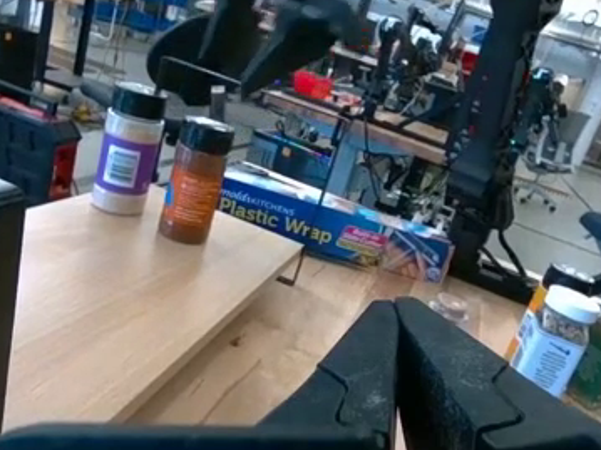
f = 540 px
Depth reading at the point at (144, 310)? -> Roughly 36.4 centimeters.
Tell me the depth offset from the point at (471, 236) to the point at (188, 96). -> By about 95.9 centimeters.
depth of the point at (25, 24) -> 326.8 centimeters, roughly.
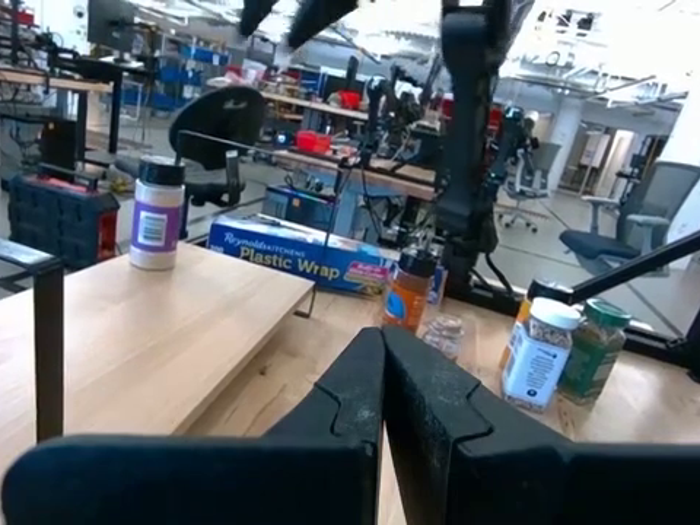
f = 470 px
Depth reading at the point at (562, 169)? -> Roughly 405.9 centimeters.
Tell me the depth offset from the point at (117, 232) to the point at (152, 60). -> By about 109.9 centimeters.
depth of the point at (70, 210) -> 223.7 centimeters, roughly.
